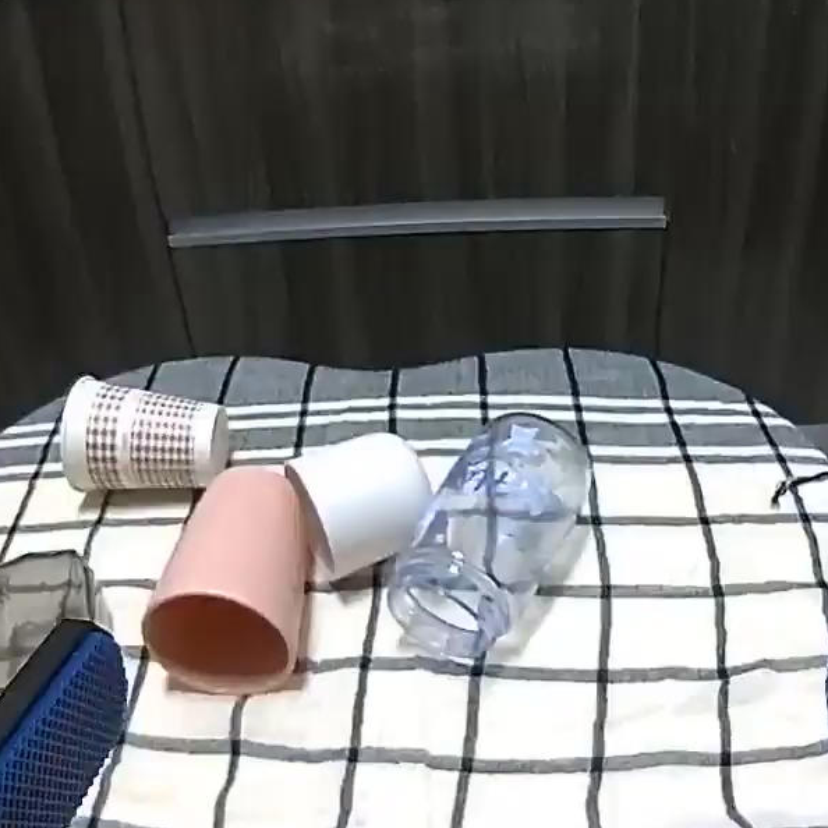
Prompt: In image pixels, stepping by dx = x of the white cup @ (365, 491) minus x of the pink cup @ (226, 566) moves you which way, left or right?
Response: right

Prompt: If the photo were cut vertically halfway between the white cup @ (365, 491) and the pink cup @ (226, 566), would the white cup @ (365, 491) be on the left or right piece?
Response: right

